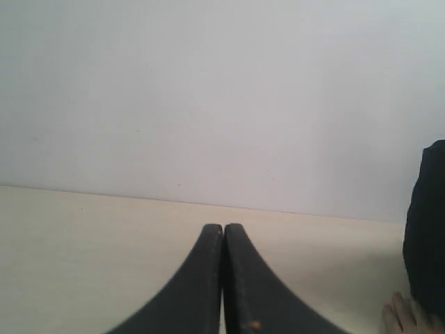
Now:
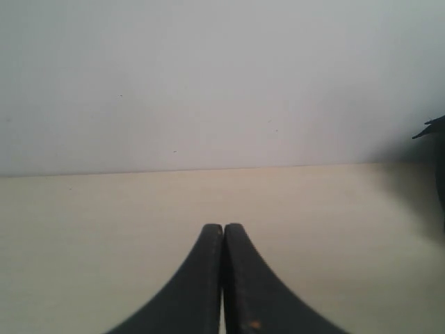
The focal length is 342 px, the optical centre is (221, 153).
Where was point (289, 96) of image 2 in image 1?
[288, 151]
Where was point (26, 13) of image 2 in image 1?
[65, 55]
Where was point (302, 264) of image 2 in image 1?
hidden
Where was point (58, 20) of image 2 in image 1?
[92, 64]
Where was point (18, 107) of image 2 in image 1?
[46, 131]
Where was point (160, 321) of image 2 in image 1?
on the gripper
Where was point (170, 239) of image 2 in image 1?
[164, 275]
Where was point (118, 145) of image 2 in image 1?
[130, 174]
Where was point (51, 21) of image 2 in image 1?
[85, 65]
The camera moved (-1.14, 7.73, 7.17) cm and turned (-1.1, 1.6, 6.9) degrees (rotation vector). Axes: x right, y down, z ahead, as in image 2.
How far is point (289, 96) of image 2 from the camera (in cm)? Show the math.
Same point in image 1: (288, 151)
Lens distortion: small
Without the rotation = (288, 151) rotated by (1.1, -1.6, -6.9) degrees = (277, 137)
Disparity in y = 137 − 96 = 41 px
Pixels from centre = 137 − 153 = -16 px
Depth = (focal length × move down − pixels from centre × move ahead) ÷ disparity = (342 × 7.73 − (-16) × 7.17) ÷ 41 = (2643.66 − (-114.72)) ÷ 41 = 2758.38 ÷ 41 = 67.3 cm
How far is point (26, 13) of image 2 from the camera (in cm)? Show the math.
Same point in image 1: (65, 55)
Lens distortion: small
Without the rotation = (65, 55) rotated by (1.1, -1.6, -6.9) degrees = (41, 67)
Disparity in y = 67 − 13 = 54 px
Pixels from centre = 67 − 153 = -86 px
Depth = (focal length × move down − pixels from centre × move ahead) ÷ disparity = (342 × 7.73 − (-86) × 7.17) ÷ 54 = (2643.66 − (-616.62)) ÷ 54 = 3260.28 ÷ 54 = 60.4 cm
